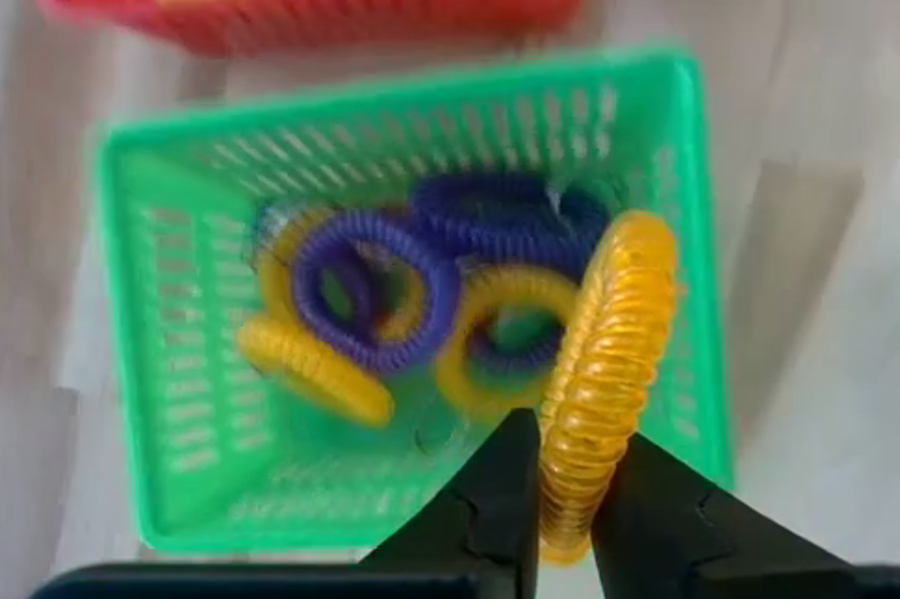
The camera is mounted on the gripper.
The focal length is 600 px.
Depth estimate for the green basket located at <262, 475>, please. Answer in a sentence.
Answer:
Its depth is about 7.6 inches.
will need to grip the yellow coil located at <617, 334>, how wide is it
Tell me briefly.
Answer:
Roughly 0.6 inches.
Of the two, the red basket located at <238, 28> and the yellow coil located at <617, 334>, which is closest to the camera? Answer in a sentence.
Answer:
The nearer one is the yellow coil.
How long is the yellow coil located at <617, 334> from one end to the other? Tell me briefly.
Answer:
2.1 inches, roughly.
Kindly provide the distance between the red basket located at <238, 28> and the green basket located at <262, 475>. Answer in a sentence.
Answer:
It's about 5.4 inches.
